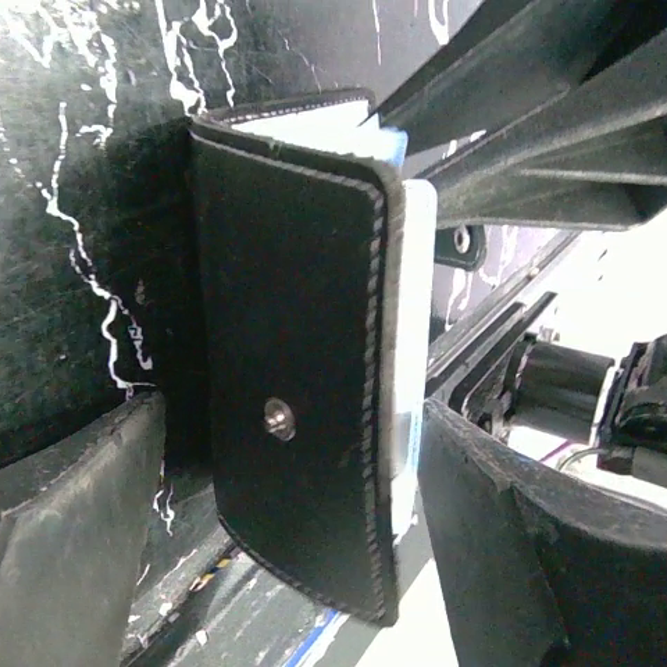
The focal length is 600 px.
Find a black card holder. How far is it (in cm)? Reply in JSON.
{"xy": [298, 207], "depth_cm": 10.6}
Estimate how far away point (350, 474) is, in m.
0.124
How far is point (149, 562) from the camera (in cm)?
16.5
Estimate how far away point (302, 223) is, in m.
0.107
